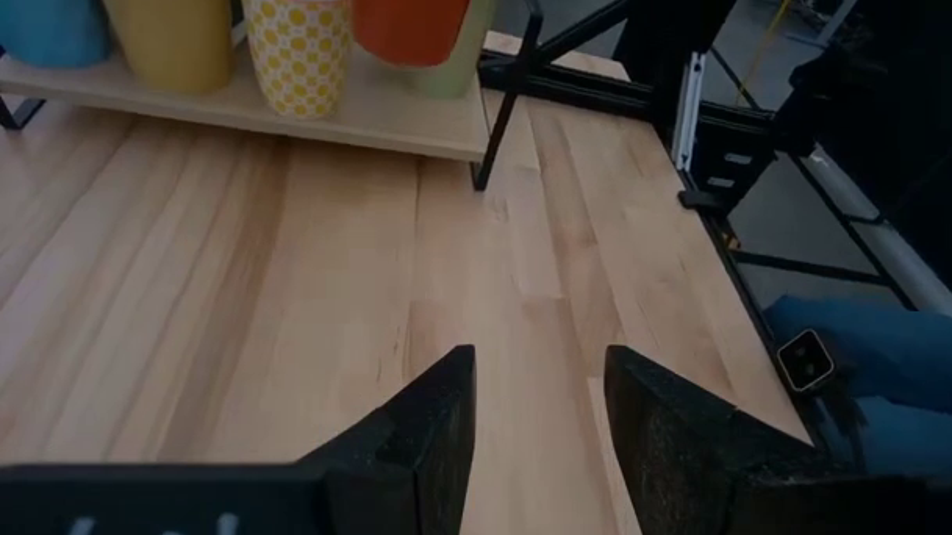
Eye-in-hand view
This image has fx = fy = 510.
Q: How far does the hand have to reach forward to get level with the yellow-patterned mug at <297, 28>?
a. 18cm b. 33cm c. 10cm
A: b.
Q: what in-plane offset gets the end effector aligned with the yellow-patterned mug at <297, 28> in the wrist cam view
a. 17cm right / 11cm down b. 17cm left / 11cm down c. 17cm left / 11cm up d. 17cm right / 11cm up
A: c.
